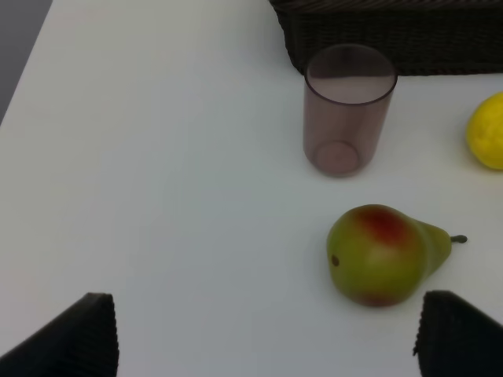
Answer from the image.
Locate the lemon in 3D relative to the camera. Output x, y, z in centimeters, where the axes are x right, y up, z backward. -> 16.9, 3.9, -34.9
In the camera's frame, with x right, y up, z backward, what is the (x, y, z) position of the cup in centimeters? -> 7.2, 7.7, -34.4
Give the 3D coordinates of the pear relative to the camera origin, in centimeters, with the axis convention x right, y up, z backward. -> 7.6, -3.8, -27.6
